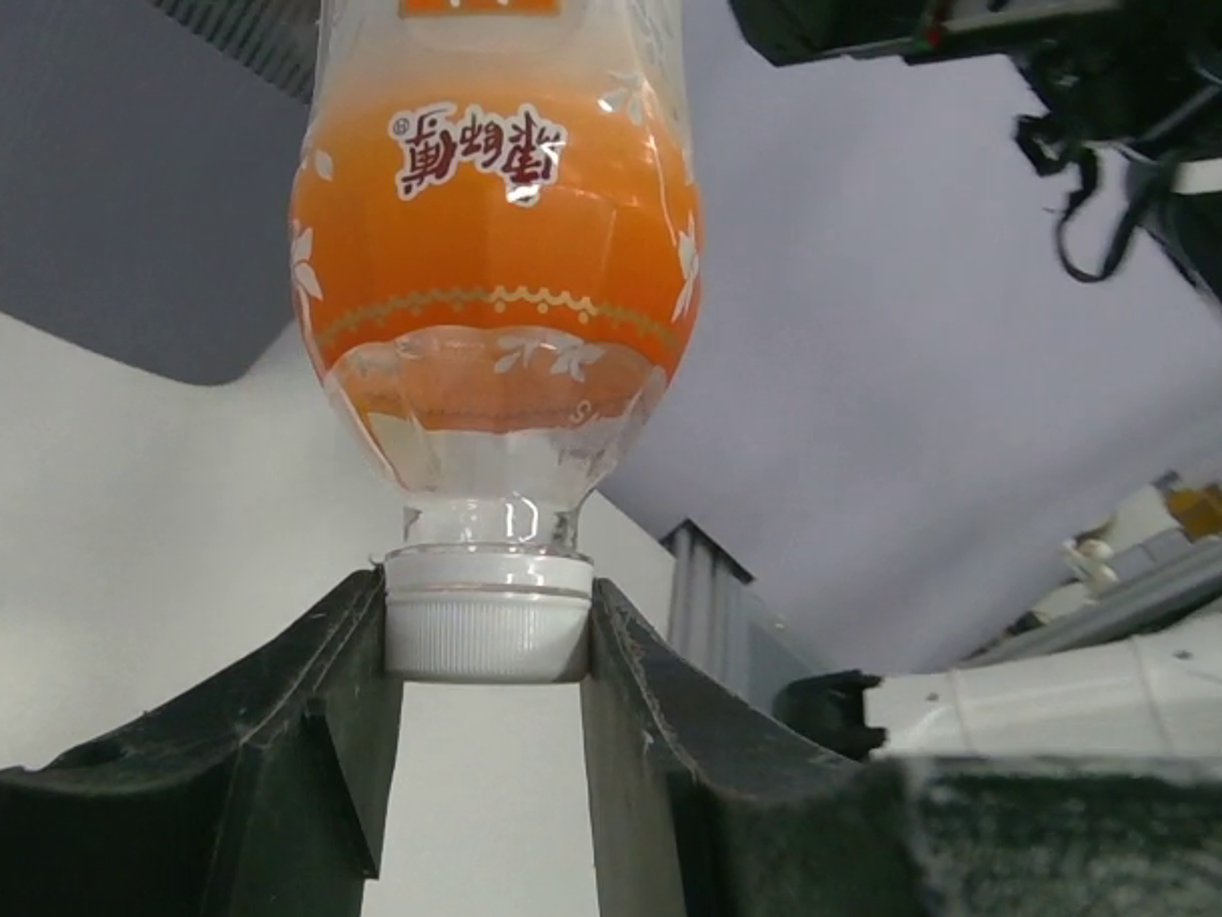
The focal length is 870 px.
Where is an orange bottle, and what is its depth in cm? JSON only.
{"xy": [496, 211], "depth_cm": 10.7}
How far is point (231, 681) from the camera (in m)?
0.094
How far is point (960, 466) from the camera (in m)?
0.743
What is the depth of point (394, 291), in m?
0.112
